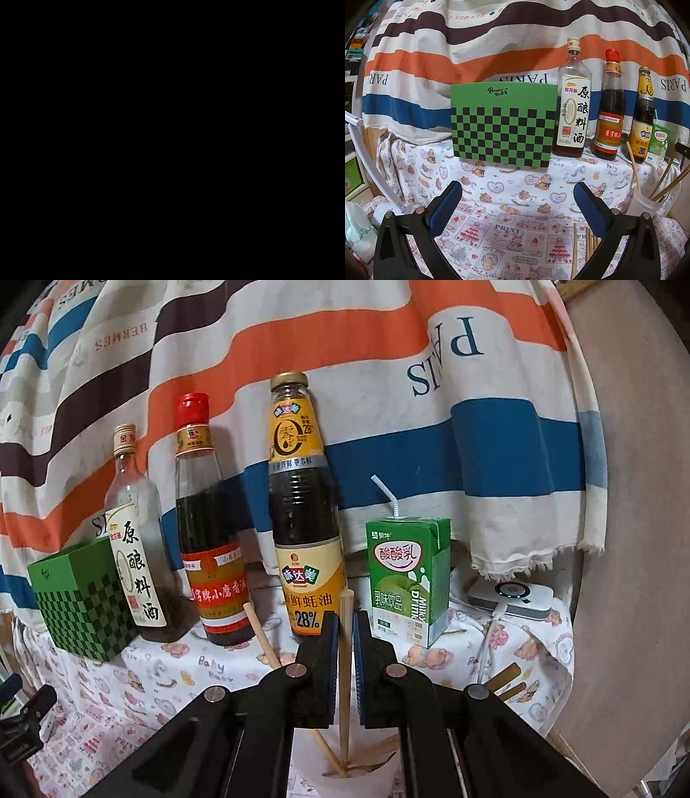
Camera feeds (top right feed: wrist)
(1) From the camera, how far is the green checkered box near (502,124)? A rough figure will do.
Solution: 20 cm
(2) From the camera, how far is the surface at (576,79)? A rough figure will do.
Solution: 21 cm
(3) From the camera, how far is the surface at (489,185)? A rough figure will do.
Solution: 26 cm
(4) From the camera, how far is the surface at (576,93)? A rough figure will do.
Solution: 22 cm
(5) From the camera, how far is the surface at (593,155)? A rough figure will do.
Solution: 26 cm
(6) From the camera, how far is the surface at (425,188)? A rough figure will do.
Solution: 31 cm
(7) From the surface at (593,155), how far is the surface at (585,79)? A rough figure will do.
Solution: 17 cm
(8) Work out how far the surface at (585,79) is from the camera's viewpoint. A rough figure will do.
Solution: 21 cm
